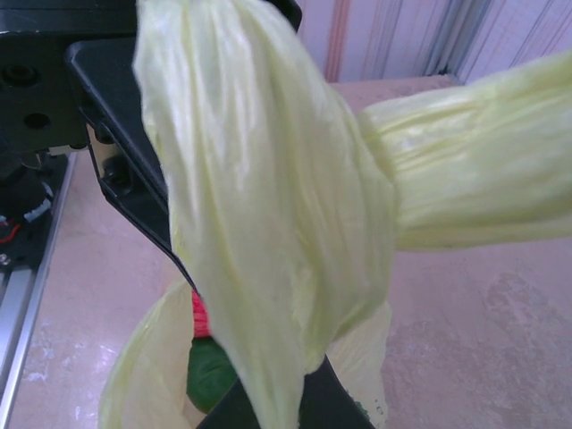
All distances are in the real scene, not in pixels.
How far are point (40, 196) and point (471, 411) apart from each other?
1.849 ft

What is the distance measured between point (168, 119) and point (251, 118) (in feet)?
0.06

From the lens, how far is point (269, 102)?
7.5 cm

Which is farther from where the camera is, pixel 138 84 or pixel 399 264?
pixel 399 264

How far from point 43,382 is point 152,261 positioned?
0.523 feet

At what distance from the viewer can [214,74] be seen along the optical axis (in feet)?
0.24

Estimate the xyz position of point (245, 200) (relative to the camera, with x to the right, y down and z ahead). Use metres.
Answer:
(-0.008, -0.002, 0.071)

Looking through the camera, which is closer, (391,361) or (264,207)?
(264,207)

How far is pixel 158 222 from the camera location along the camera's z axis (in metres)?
0.11

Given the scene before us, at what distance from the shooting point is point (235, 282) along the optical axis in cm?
7.0

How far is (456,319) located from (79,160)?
0.57 m

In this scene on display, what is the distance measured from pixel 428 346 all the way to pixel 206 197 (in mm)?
386

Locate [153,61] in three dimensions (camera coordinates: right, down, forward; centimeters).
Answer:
(-2.8, -3.3, 7.5)

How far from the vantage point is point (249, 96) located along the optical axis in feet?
0.24

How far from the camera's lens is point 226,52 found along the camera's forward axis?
7.5 cm

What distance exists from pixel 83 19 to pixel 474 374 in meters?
0.43

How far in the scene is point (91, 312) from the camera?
1.287 feet

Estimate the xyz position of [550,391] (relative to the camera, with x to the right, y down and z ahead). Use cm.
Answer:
(27.2, 18.2, 35.7)

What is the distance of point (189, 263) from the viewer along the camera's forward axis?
0.07 m

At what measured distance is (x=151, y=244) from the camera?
1.482 feet

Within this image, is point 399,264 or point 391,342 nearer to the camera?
point 391,342

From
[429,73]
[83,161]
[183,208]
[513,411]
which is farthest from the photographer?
[429,73]

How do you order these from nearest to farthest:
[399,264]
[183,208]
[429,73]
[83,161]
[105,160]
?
[183,208], [105,160], [399,264], [83,161], [429,73]
